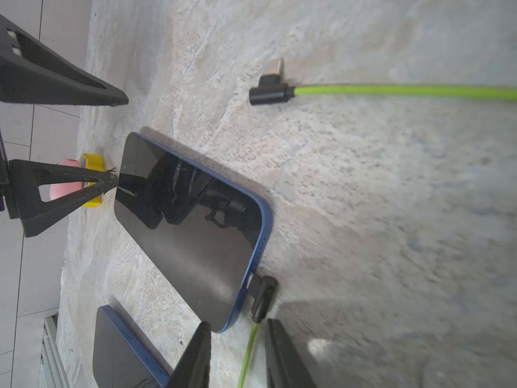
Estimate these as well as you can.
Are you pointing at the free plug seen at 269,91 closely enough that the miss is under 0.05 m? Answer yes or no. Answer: no
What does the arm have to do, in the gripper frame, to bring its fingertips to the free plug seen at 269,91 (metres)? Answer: 0.008 m right; 0.087 m up; 0.045 m forward
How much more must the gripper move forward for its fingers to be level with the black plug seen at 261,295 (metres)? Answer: approx. 0.008 m
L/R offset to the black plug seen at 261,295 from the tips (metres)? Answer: 0.005 m right
